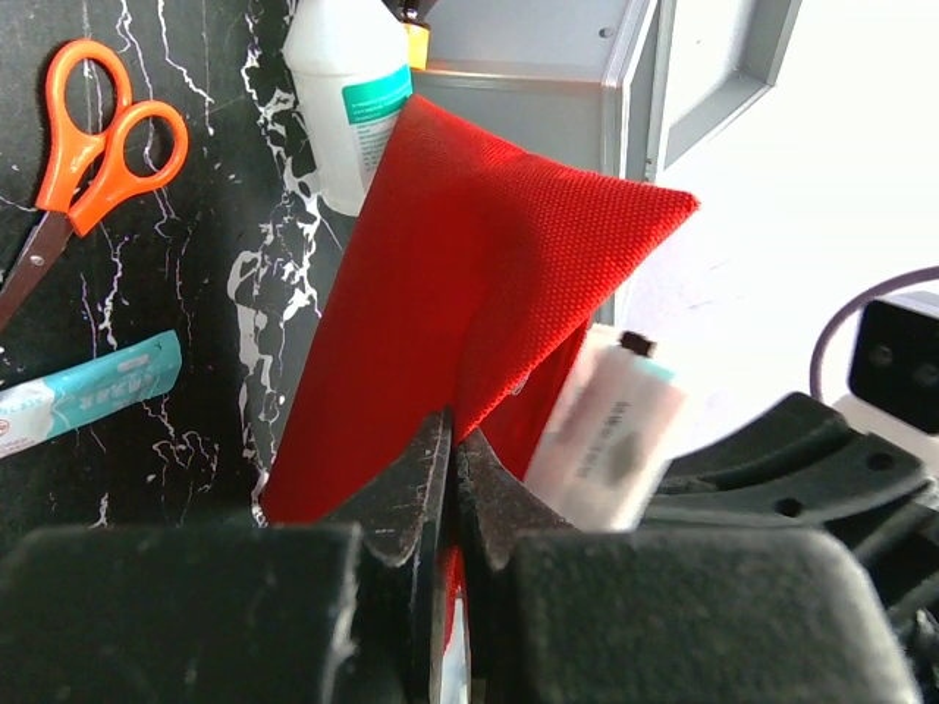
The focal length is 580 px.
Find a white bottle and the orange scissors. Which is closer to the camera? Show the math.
White bottle: pixel (346, 44), depth: about 19.0 cm
Orange scissors: pixel (77, 147), depth: about 15.0 cm
Comparison: 15.0 < 19.0
Answer: orange scissors
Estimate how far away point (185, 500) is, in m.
0.220
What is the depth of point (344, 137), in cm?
20.8
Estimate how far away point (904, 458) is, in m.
0.171
